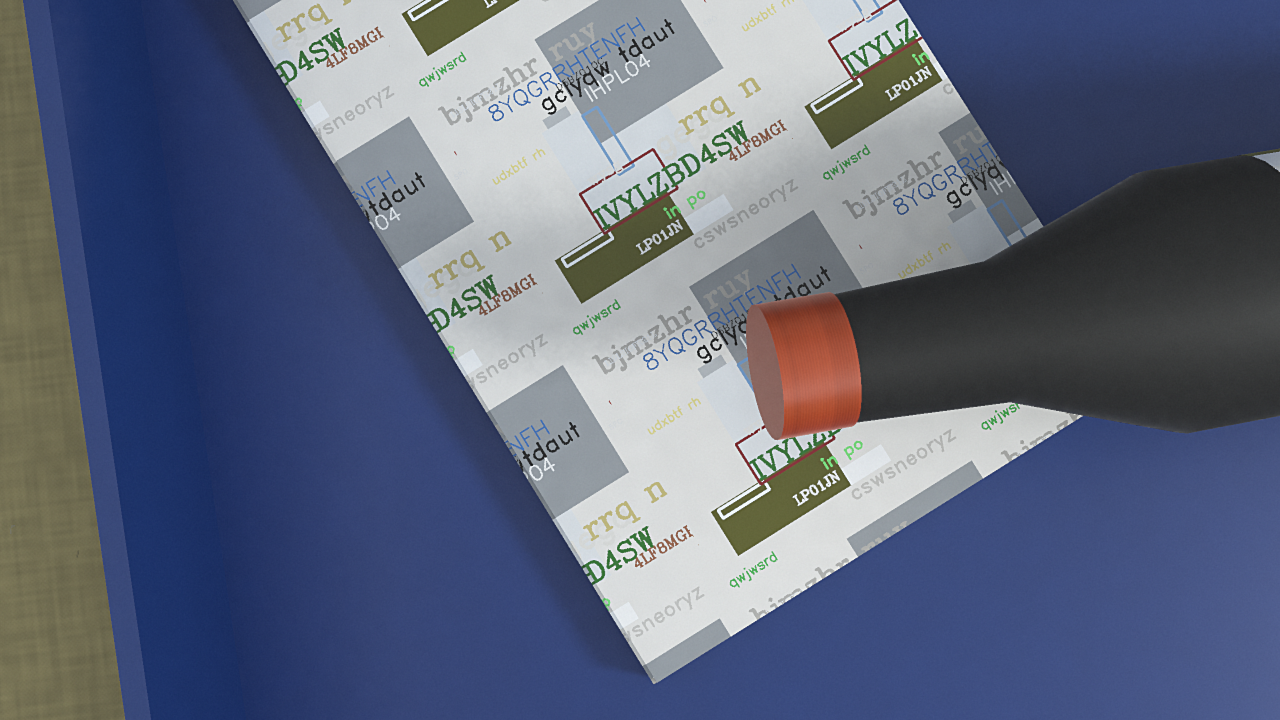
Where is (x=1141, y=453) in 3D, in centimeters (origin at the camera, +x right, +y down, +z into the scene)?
(12.8, 2.4, 40.6)

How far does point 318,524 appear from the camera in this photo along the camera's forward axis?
0.406 m

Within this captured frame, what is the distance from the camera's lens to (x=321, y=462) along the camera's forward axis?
1.336ft

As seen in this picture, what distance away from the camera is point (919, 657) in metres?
0.404

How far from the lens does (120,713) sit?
16.01 inches

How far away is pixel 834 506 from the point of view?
1.291 feet

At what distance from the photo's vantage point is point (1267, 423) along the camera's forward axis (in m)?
0.407

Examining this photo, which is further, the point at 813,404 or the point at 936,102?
the point at 936,102

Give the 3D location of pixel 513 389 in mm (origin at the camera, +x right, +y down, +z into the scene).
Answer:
(-31, 7, 395)

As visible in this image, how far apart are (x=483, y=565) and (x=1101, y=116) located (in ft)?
0.645

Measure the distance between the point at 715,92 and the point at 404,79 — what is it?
0.078 metres

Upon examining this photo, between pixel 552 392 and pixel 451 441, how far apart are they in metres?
0.032

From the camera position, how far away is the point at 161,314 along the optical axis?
0.387 metres

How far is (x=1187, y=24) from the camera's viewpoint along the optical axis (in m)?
0.413

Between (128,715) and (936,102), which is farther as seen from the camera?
(936,102)

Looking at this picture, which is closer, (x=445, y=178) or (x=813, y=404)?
(x=813, y=404)

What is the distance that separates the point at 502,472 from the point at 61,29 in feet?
0.487

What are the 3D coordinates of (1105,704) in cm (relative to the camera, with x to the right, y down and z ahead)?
(11.8, 8.7, 40.3)

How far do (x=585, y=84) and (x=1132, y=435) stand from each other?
0.543 ft

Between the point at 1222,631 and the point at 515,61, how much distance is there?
0.230 metres

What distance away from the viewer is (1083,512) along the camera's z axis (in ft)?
1.331
